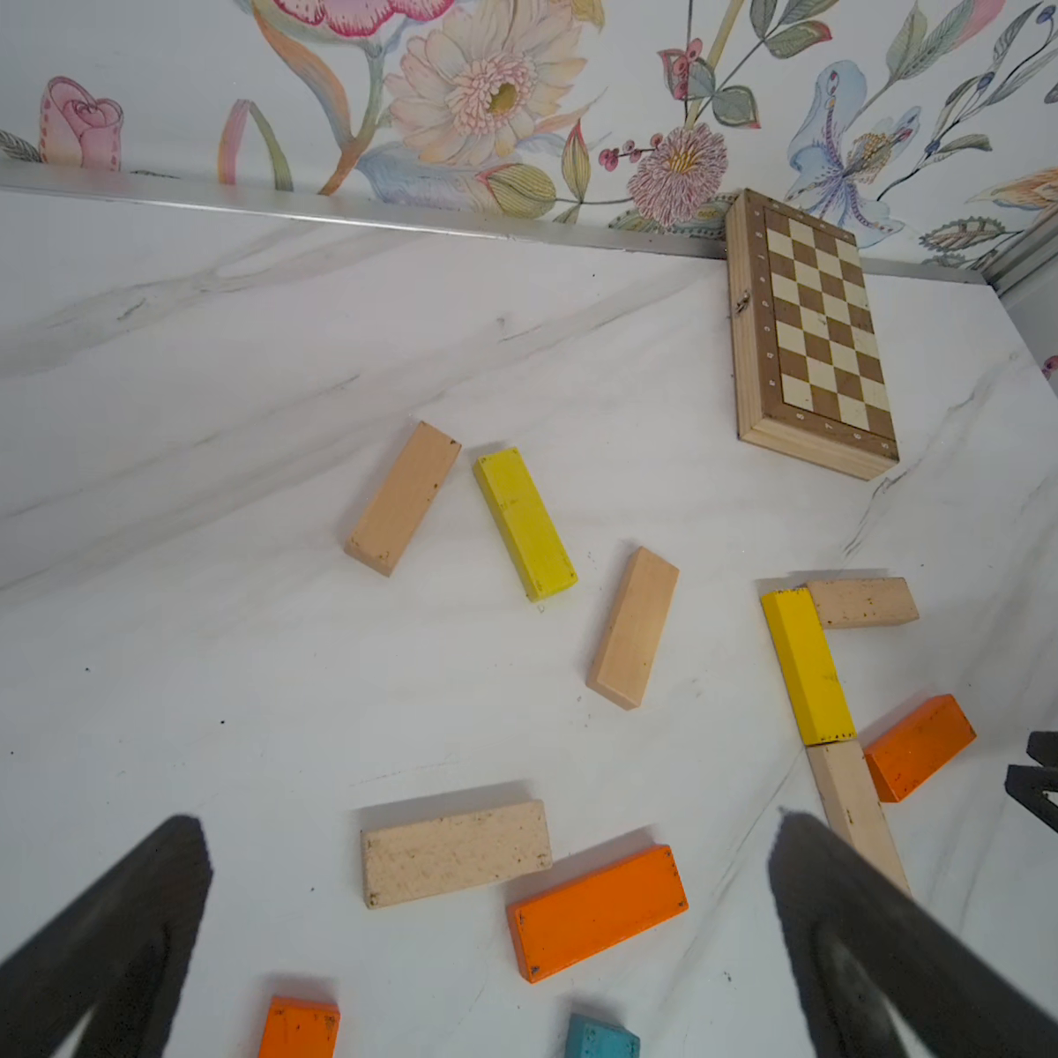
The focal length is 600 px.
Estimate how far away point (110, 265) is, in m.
0.361
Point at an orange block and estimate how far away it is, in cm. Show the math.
Position in the image: (585, 916)
Edges: (515, 947), (680, 879)
Size in the image = √((680 - 515)² + (947 - 879)²) = 178 px
True size ≈ 8.9 cm
Depth = focal length · true size / size in the image = 600 · 8.9 / 178 = 30.0 cm
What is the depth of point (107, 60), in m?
0.356
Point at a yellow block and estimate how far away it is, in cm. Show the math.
Position in the image: (503, 479)
Edges: (494, 453), (555, 592)
Size in the image = √((555 - 494)² + (592 - 453)²) = 152 px
True size ≈ 8.8 cm
Depth = focal length · true size / size in the image = 600 · 8.8 / 152 = 34.7 cm
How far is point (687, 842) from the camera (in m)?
0.323
